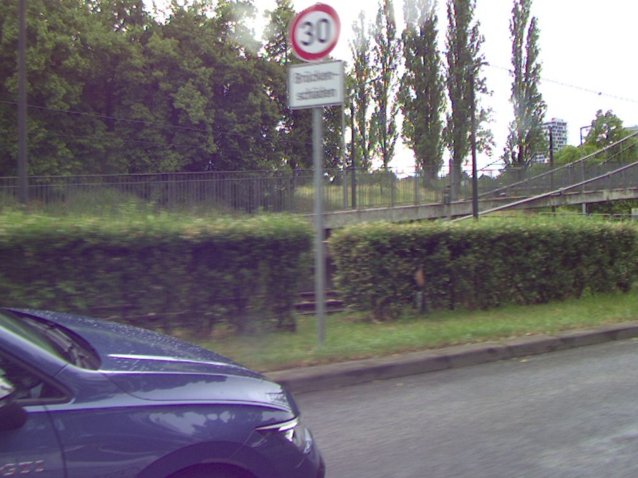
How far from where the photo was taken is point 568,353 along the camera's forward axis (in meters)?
7.56

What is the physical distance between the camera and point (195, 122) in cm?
4280

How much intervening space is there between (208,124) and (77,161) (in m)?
8.69

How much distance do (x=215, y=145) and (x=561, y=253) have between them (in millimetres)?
32680

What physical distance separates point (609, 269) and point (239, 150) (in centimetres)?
3177

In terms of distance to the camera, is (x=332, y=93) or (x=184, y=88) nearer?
(x=332, y=93)

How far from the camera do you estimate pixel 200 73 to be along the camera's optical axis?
133ft

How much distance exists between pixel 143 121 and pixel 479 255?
104ft

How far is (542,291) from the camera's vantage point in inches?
472

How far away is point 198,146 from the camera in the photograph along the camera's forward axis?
133ft

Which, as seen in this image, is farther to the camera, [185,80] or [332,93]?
[185,80]

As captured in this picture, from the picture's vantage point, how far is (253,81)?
44.0 metres

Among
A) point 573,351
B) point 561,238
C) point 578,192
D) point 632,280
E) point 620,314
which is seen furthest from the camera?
point 578,192

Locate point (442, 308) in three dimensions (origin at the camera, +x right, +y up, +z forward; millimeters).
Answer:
(1723, -950, 9789)

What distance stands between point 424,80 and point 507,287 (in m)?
73.1

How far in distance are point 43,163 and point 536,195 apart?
24232 mm

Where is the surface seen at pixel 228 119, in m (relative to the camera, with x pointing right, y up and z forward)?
(-6.07, 7.66, 41.78)

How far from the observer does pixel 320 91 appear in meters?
6.60

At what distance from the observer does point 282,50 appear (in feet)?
21.8

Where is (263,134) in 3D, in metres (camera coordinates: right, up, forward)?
(-3.91, 6.94, 43.86)

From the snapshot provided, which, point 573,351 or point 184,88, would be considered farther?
point 184,88

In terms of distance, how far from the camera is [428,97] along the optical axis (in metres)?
82.0

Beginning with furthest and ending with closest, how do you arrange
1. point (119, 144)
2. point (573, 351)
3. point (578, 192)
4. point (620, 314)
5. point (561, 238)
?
point (119, 144), point (578, 192), point (561, 238), point (620, 314), point (573, 351)
